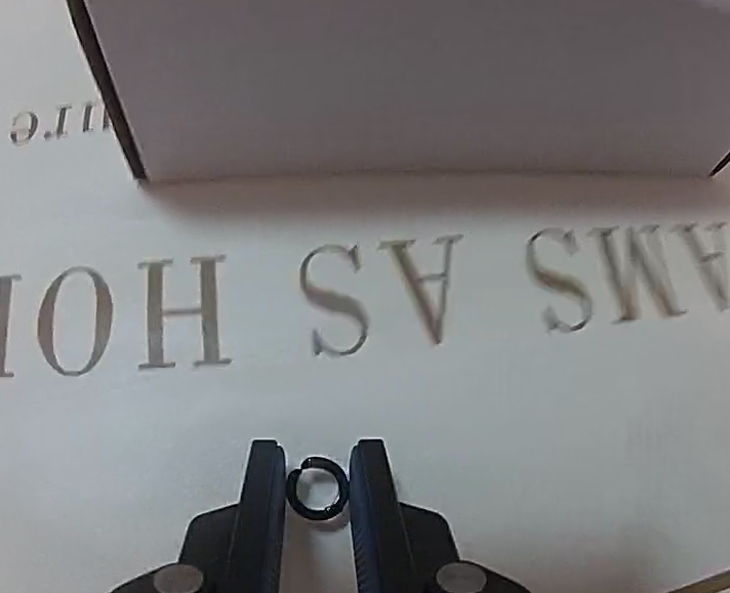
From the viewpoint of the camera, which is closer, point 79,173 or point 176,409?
point 176,409

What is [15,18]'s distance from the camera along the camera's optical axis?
182 mm

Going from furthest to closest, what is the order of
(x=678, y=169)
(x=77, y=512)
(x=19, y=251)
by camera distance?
(x=678, y=169), (x=19, y=251), (x=77, y=512)

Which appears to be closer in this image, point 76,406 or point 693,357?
point 76,406

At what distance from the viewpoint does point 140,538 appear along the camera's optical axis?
0.127 m

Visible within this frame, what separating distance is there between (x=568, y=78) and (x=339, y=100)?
5.4 centimetres

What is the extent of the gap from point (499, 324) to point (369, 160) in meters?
0.054

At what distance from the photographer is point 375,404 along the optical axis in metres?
0.145

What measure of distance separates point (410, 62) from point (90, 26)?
0.066 m

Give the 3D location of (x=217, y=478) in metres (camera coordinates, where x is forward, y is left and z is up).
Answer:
(0.135, 0.033, -0.041)

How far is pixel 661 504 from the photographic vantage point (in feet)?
0.465

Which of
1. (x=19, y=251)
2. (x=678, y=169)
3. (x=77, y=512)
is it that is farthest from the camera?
(x=678, y=169)

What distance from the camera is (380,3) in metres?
0.110

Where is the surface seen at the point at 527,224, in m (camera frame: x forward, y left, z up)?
(0.168, -0.045, 0.019)

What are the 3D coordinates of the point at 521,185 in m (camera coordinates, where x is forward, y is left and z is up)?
(0.172, -0.044, 0.031)

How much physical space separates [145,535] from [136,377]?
3.8 cm

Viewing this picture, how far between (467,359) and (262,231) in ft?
0.199

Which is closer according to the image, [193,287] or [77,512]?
[77,512]

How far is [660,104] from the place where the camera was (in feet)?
0.478

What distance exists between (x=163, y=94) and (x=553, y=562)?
0.139 m

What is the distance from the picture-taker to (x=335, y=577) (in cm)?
12.9

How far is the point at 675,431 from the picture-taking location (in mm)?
150

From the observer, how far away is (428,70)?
130 millimetres
